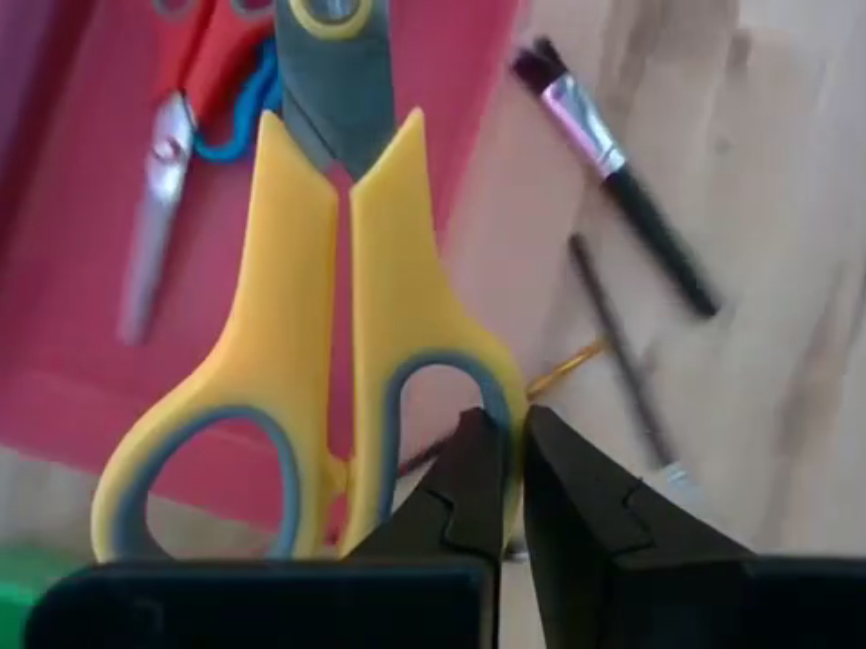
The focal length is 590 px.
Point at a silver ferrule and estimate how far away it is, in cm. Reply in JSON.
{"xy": [565, 98], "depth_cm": 24.6}
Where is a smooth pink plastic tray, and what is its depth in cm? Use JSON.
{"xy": [11, 96], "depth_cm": 22.6}
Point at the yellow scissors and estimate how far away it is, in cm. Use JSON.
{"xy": [257, 381], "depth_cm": 9.0}
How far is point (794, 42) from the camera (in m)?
0.256
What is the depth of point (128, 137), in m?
0.246
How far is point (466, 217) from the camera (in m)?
0.250
